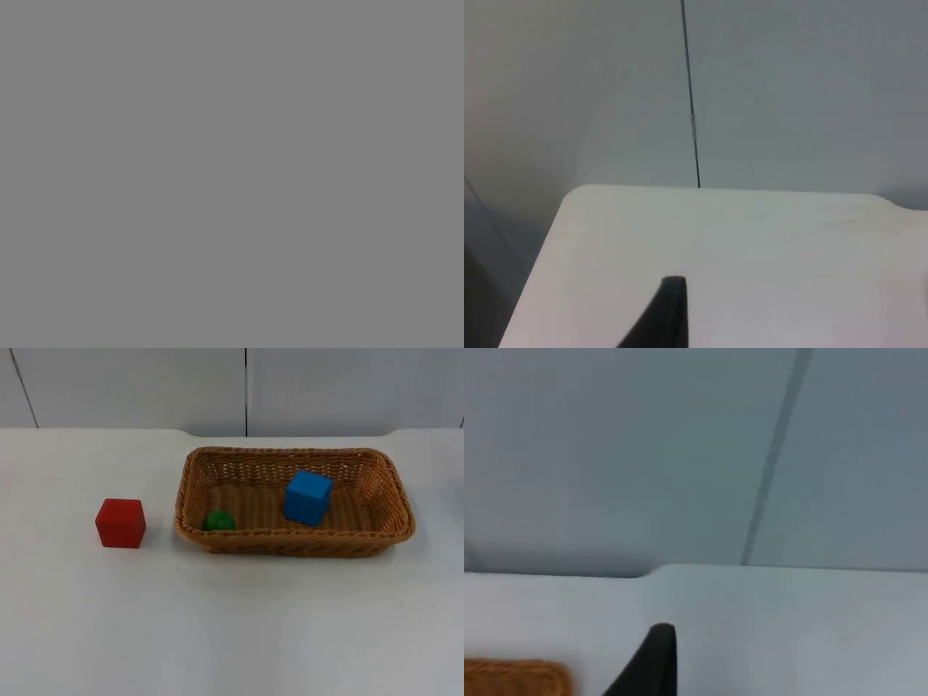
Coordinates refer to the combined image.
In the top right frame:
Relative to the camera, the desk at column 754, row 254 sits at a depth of 619 mm.
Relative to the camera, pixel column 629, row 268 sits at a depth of 609 mm.
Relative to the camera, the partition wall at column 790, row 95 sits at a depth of 570 mm.
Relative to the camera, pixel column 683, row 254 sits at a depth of 623 mm.
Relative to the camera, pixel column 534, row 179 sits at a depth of 732 mm.
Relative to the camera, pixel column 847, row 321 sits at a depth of 541 mm.
